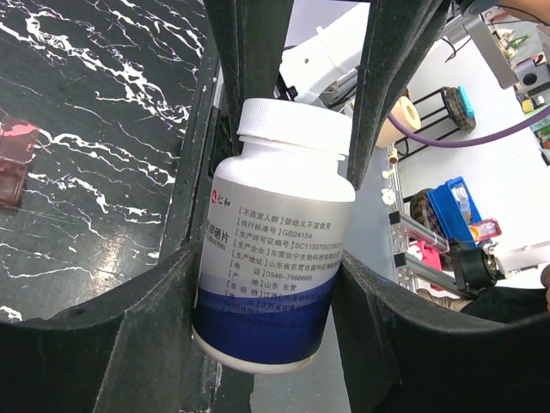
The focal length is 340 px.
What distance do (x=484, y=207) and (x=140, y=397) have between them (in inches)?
97.69

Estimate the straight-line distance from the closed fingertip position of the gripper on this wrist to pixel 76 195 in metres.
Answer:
0.297

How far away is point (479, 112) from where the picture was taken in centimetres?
235.2

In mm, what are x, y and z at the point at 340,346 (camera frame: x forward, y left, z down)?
(116, -25, 47)

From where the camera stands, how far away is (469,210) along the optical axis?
130.0 centimetres

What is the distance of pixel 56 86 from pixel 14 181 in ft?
0.427

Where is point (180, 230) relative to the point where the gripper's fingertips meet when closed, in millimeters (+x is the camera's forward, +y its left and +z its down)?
(286, 111, 9)

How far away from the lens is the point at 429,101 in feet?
8.503

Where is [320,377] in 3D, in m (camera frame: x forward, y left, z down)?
(0.505, -0.079, 0.253)

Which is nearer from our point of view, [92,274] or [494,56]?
[92,274]

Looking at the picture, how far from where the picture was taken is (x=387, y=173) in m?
0.889

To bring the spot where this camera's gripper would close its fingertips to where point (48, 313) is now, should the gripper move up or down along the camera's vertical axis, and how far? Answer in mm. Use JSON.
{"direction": "down", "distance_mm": 79}

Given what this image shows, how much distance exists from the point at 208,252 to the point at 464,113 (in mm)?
2612

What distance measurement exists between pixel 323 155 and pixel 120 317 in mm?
72

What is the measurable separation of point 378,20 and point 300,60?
1.168ft

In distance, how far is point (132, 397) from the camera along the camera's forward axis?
0.242 ft

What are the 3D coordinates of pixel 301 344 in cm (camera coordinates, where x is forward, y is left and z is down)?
(11.1, -1.1, 4.4)

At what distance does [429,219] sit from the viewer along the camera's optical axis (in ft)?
4.013

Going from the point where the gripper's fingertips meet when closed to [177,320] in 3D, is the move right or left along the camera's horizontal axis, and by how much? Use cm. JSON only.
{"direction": "left", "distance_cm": 2.6}

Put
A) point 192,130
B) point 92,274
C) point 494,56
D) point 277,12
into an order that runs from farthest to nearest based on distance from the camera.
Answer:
point 494,56
point 192,130
point 92,274
point 277,12

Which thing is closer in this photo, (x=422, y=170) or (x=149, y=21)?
(x=149, y=21)

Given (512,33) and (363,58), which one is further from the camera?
(512,33)

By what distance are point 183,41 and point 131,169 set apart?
0.875 ft

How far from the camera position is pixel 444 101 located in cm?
224.2

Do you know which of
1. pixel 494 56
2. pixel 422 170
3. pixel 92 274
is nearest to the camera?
pixel 92 274

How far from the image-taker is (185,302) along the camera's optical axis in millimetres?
113

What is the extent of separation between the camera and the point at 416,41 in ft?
0.377
